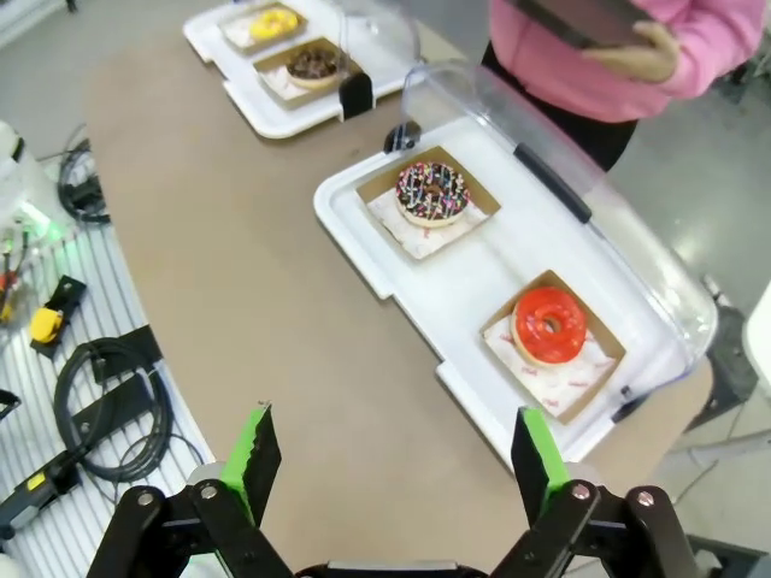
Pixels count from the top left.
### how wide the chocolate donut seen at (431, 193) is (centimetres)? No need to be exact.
9 centimetres

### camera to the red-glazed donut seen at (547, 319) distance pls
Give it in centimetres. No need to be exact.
49 centimetres

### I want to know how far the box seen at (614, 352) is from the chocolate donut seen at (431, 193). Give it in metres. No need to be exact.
0.30 metres

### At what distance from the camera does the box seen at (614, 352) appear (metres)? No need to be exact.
0.48 metres

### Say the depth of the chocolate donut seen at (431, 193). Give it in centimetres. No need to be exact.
53 centimetres

